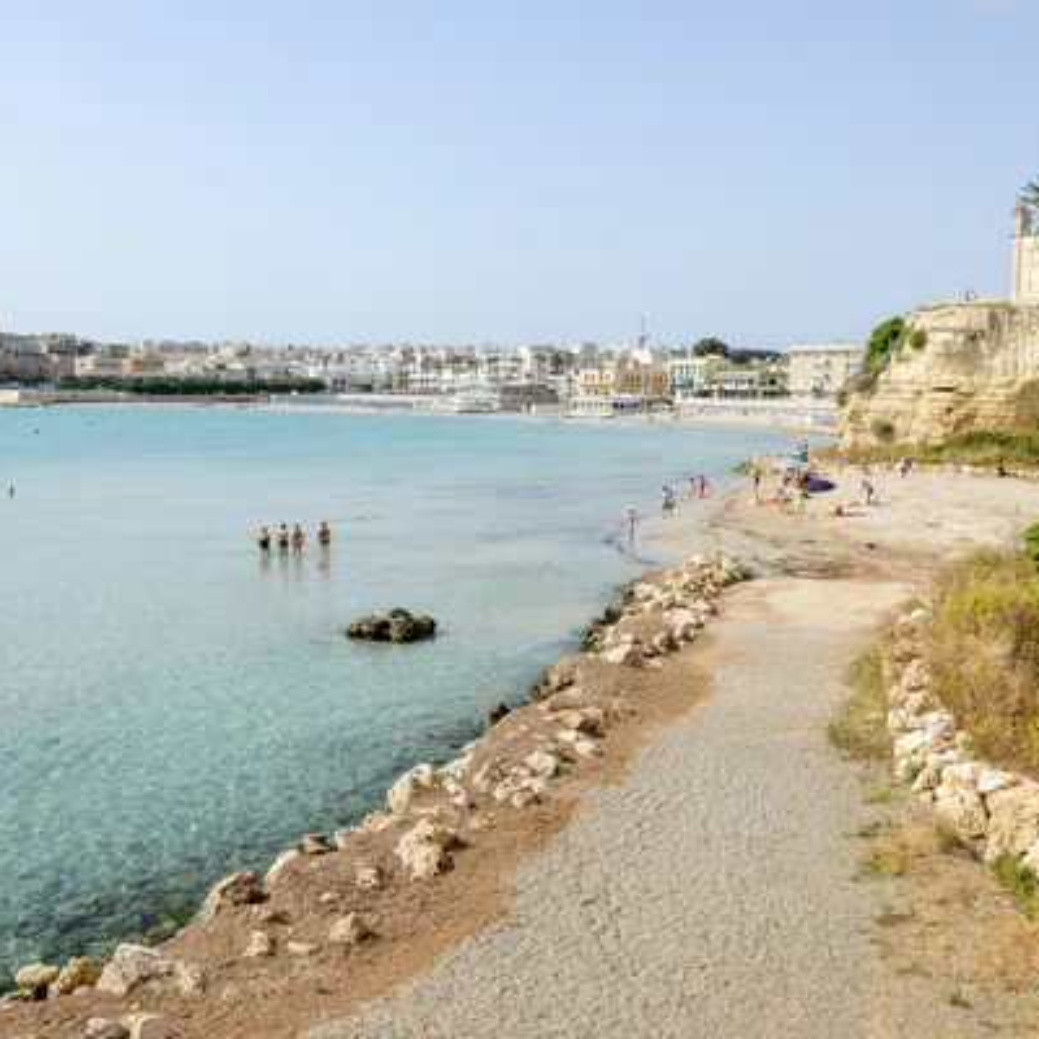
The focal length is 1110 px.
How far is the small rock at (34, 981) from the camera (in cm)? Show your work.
Opposite edges: (14, 978), (58, 977)
Real size ~ 35.2 cm
Apparent size = sqrt((58 - 14)**2 + (978 - 977)**2) = 44 px
Depth = focal length * real size / apparent size = 1110 * 35.2 / 44 = 888.0 cm
